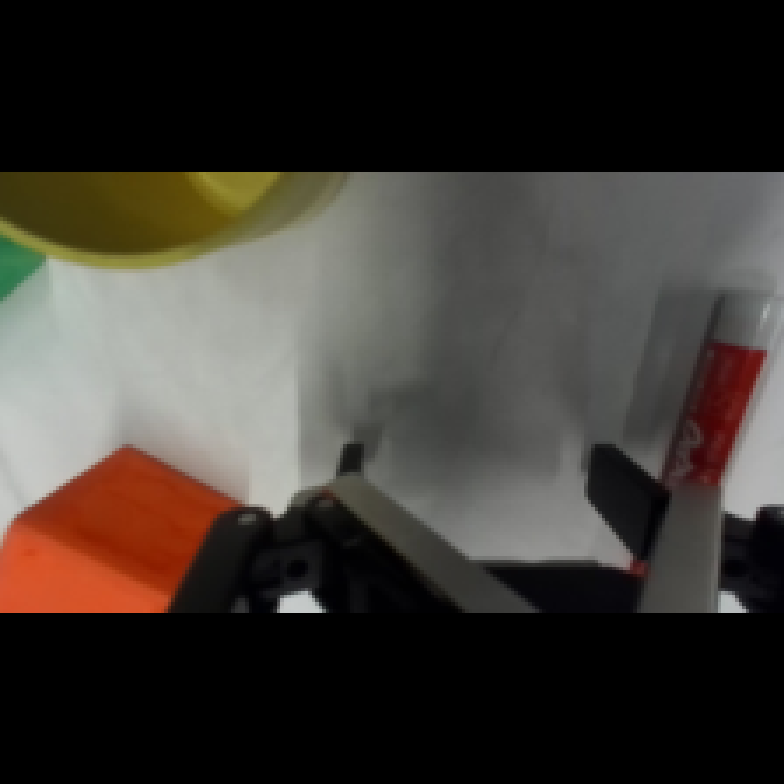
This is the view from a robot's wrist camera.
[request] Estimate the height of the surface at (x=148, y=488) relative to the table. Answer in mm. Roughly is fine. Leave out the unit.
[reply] 16
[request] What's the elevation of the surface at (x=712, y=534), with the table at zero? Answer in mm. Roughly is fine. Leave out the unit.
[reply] 67
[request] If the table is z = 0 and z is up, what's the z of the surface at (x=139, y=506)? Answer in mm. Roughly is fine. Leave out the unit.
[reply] 24
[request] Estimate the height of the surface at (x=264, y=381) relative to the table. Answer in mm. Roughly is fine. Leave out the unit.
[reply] 0
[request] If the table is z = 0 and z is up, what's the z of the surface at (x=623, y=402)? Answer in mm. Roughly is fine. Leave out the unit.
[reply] 0
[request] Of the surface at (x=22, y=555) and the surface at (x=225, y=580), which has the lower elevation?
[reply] surface at (x=22, y=555)
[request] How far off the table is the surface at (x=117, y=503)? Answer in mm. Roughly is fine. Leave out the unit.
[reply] 27
